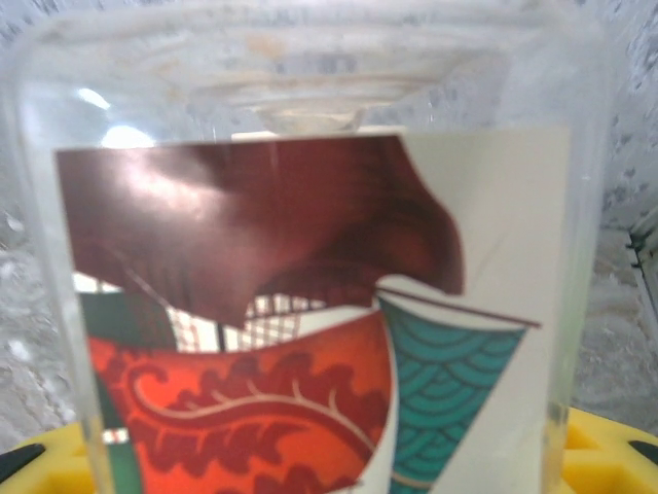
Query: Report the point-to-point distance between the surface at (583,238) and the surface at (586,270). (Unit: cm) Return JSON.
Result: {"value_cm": 4.5}
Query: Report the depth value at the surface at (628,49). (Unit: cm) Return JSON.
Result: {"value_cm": 35.2}
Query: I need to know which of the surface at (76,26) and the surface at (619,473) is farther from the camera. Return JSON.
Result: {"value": "surface at (76,26)"}
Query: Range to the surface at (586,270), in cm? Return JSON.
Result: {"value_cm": 47.8}
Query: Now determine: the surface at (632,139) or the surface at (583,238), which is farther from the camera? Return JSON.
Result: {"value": "surface at (583,238)"}
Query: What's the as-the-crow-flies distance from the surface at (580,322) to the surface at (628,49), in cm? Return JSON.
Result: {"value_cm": 27.1}
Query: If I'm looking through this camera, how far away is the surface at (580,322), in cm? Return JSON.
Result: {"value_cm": 43.6}
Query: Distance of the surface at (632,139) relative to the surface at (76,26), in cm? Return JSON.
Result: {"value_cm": 57.2}
